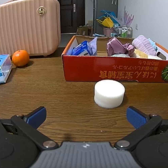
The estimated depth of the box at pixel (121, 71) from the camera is 29.8 centimeters.
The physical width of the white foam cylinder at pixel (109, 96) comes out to 5.6 centimeters.
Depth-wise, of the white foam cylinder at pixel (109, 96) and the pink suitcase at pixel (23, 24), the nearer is the white foam cylinder.
